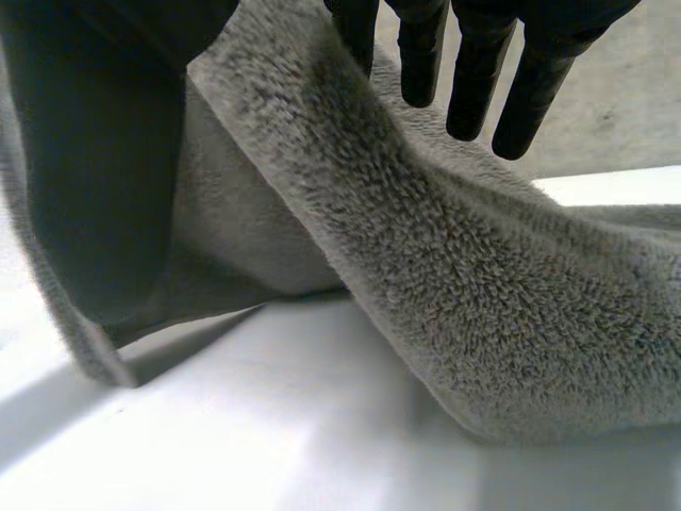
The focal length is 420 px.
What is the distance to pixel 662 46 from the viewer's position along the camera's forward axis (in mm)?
536

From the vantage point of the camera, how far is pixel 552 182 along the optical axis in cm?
61.7

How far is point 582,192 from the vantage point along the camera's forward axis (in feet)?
1.806

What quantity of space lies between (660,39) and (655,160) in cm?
15.4

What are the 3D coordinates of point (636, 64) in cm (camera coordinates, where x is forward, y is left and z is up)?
(55.3, -40.0, 25.0)

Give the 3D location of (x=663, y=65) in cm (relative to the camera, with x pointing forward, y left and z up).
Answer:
(54.2, -42.6, 24.3)

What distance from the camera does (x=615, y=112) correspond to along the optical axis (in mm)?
580

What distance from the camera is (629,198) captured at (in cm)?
49.9

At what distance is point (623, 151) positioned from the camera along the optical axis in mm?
591

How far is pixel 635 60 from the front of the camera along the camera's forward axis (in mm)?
552

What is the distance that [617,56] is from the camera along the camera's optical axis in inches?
22.01

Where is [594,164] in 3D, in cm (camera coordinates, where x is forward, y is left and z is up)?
(61.1, -37.8, 12.9)

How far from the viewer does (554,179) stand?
2.054 feet
